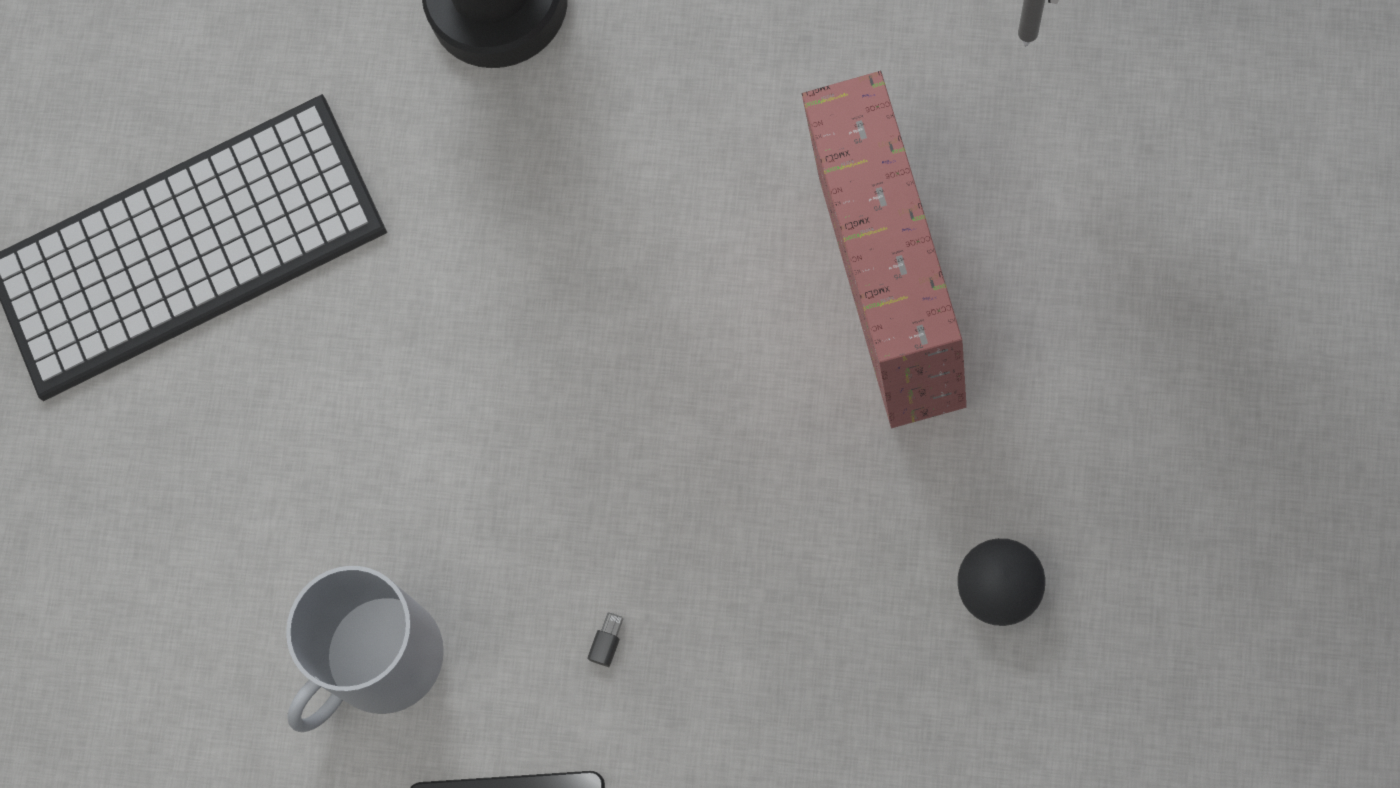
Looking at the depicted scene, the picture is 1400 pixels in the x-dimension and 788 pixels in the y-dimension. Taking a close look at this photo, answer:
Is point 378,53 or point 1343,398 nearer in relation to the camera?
point 1343,398

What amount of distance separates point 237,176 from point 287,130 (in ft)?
0.18

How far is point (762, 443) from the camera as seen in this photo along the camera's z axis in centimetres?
178.7

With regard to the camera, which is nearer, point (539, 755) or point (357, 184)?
point (539, 755)

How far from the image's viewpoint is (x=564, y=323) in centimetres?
183.4

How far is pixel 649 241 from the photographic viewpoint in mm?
1844

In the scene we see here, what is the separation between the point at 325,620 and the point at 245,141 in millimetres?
403

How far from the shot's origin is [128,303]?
6.122ft

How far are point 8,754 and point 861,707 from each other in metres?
0.64

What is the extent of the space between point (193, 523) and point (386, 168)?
1.045 feet

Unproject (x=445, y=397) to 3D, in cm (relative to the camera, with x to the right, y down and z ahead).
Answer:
(-19.6, 0.3, 182.9)

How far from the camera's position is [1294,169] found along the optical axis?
179.6 centimetres

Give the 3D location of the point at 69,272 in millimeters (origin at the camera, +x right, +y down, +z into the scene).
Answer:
(-500, -96, 1883)

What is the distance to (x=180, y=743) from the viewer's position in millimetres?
1777

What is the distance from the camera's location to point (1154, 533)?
173.0 centimetres

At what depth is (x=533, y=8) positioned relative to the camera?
1875 millimetres

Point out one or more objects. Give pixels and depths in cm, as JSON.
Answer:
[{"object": "plug", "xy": [606, 641], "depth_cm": 174.3}, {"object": "keyboard", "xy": [185, 247], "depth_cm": 187.3}]
